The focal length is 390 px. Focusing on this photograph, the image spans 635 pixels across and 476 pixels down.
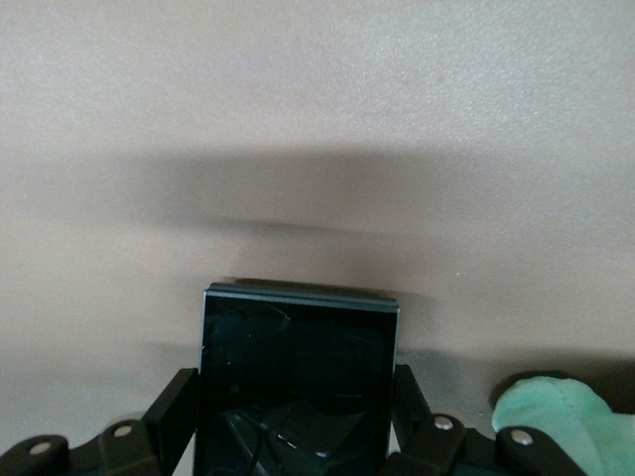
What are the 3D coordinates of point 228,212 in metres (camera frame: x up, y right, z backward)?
(0.010, -0.035, -0.147)

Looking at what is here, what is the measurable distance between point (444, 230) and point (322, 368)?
0.215 feet

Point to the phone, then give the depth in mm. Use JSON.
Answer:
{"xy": [298, 381], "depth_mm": 137}

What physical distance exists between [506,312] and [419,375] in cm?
4.2

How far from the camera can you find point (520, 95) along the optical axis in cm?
12.2

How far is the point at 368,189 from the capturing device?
137 millimetres

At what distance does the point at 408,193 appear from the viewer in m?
0.14

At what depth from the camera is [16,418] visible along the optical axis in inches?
7.64

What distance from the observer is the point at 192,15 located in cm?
13.0

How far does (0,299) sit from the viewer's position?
17.5 cm

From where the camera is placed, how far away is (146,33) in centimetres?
13.4

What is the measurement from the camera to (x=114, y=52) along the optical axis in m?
0.14

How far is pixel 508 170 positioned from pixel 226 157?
99 mm

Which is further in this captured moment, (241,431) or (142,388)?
(142,388)

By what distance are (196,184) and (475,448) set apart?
12.6 centimetres

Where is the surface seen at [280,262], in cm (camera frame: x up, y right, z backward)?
(-0.9, -1.5, -15.0)

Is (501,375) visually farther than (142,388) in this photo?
No

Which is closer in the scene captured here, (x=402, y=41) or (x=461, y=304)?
(x=402, y=41)
